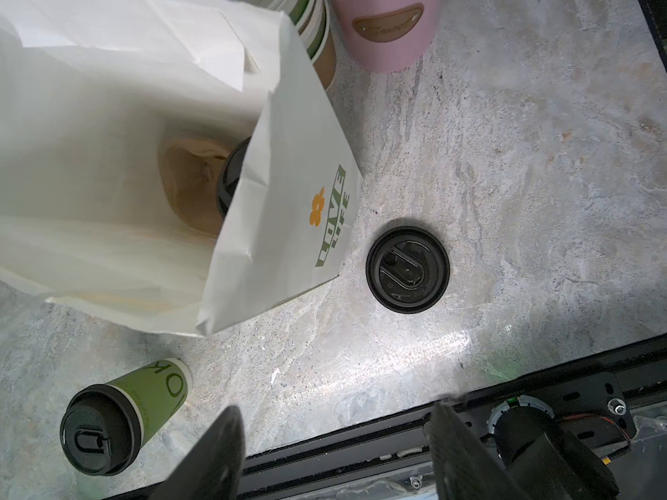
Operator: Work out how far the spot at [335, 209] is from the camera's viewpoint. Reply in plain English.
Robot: Estimated at 225 millimeters.
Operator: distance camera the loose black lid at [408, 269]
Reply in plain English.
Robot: That's 334 millimeters.
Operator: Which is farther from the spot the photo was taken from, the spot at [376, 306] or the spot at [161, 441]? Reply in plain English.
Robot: That would be the spot at [376, 306].
